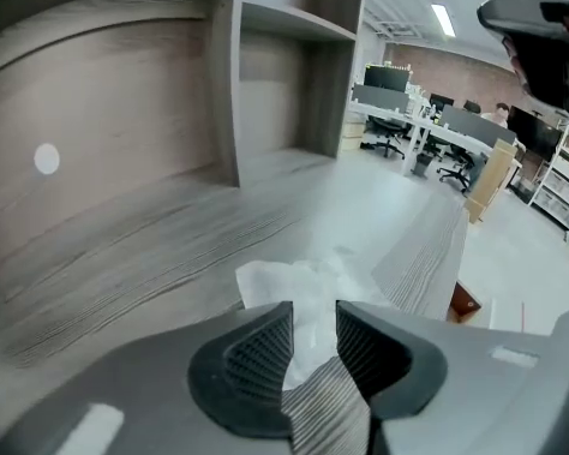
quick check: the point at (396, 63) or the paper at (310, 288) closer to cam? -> paper at (310, 288)
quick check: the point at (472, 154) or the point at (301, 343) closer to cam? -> point at (301, 343)
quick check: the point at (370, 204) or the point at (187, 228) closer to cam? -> point at (187, 228)
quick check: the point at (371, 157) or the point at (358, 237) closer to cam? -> point at (358, 237)
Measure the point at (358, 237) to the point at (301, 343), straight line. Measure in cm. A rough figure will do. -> 14
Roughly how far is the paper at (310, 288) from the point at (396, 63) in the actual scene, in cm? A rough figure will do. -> 610
